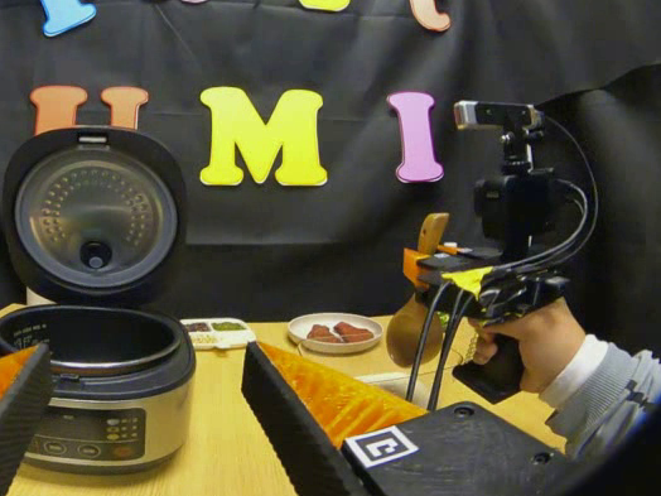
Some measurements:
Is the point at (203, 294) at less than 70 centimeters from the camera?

No

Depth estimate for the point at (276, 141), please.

104.8 centimeters

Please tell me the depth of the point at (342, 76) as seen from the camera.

109.4 centimeters

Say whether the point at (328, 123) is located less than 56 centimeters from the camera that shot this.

No

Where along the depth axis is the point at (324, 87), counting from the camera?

108.2 centimeters

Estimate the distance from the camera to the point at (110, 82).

84.9 centimeters

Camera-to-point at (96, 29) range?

80.0 centimeters

